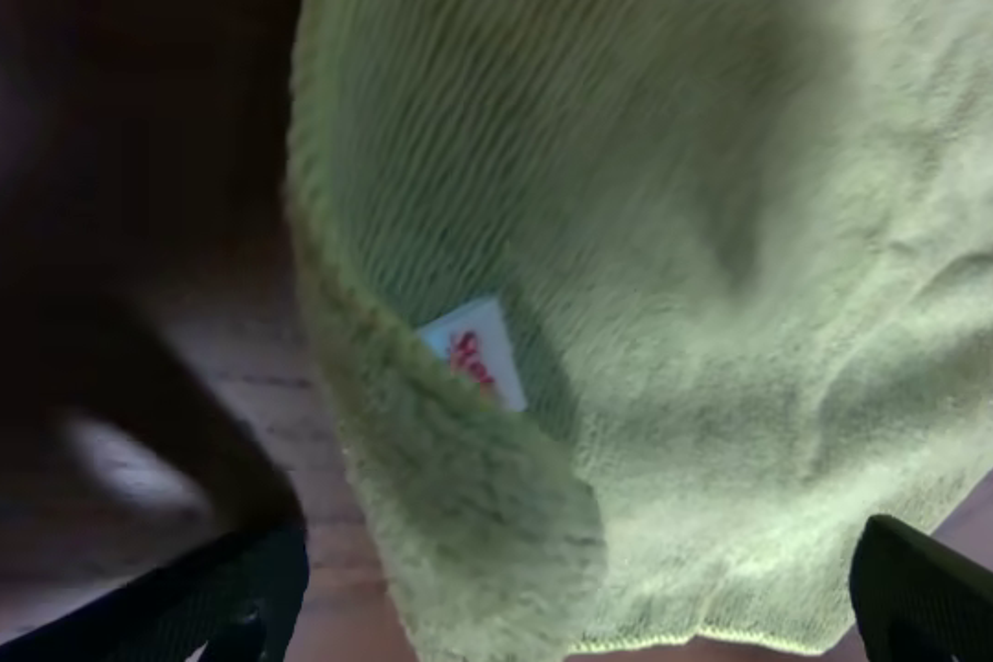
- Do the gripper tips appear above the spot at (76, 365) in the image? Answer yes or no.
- no
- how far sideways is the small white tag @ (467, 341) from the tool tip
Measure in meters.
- 0.016 meters to the left
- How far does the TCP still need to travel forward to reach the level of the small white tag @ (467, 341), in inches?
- 0.6 inches
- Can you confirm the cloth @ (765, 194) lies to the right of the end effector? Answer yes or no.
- yes
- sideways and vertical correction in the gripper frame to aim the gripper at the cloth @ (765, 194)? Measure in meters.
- 0.040 meters to the right / 0.044 meters up
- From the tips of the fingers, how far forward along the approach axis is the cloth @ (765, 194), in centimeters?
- 5.1 centimeters
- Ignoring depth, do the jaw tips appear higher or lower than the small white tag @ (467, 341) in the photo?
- lower
